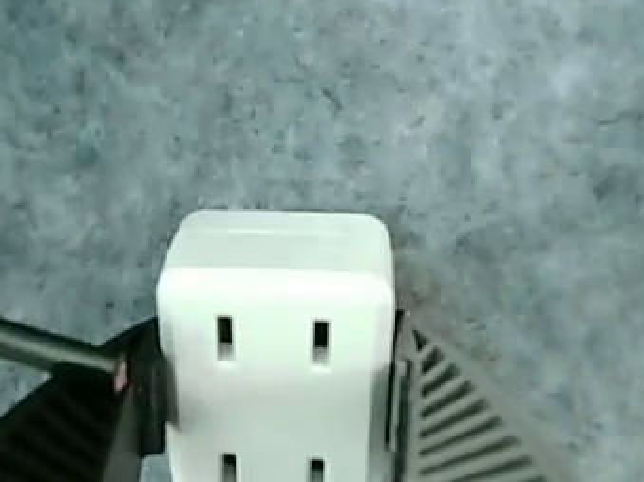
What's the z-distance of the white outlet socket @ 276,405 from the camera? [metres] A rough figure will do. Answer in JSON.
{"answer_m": 0.12}

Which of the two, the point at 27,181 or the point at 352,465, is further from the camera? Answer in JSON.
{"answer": "point at 352,465"}

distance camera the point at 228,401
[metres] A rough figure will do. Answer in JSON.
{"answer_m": 0.12}

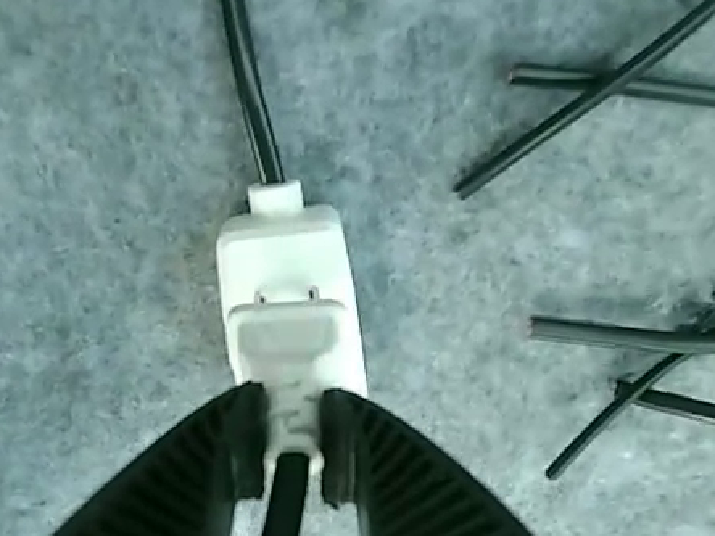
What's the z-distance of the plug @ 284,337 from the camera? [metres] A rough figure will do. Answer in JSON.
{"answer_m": 0.14}

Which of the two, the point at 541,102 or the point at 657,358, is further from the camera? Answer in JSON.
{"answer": "point at 657,358"}

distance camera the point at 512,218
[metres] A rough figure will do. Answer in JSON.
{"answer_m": 0.17}

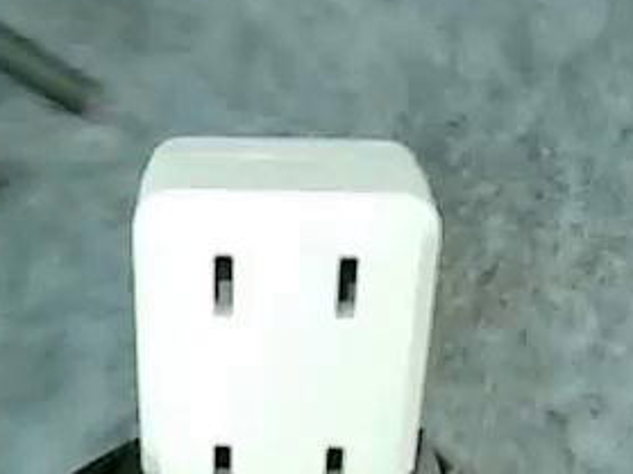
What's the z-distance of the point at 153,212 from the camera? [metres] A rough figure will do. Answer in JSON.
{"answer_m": 0.10}

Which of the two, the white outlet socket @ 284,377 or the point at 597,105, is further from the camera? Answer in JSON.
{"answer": "point at 597,105"}

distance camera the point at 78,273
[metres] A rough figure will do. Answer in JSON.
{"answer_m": 0.15}

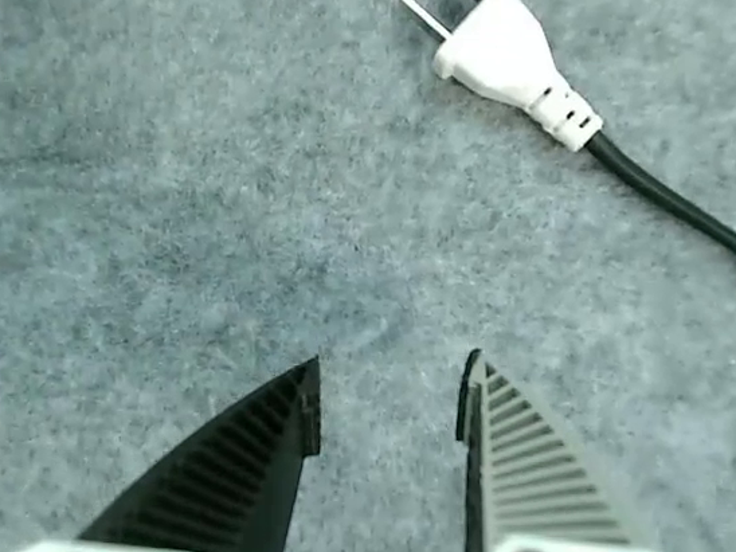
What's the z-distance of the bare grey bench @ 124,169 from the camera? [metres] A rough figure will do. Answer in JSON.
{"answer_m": 0.15}

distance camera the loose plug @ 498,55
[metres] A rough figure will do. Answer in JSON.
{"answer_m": 0.13}

